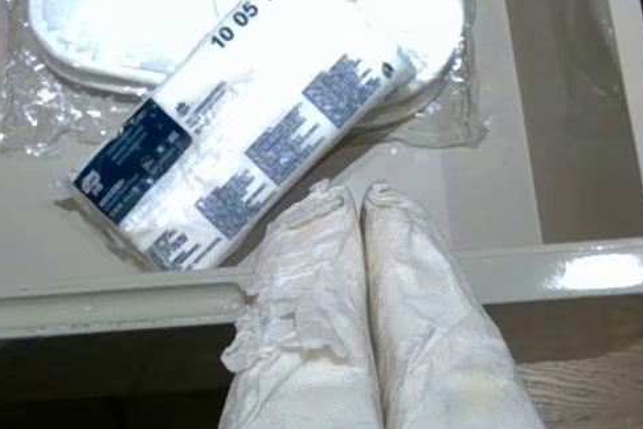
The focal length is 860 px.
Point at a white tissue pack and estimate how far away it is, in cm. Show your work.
Pixel: (295, 66)
Edge pixels: (133, 246), (355, 3)
Size in pixels = sqrt((355 - 133)**2 + (246 - 3)**2) = 329 px
True size ~ 19.0 cm
Depth = focal length * true size / size in pixels = 860 * 19.0 / 329 = 49.7 cm
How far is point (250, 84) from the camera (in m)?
0.49
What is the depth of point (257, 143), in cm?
48.9
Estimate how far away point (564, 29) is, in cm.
46.6
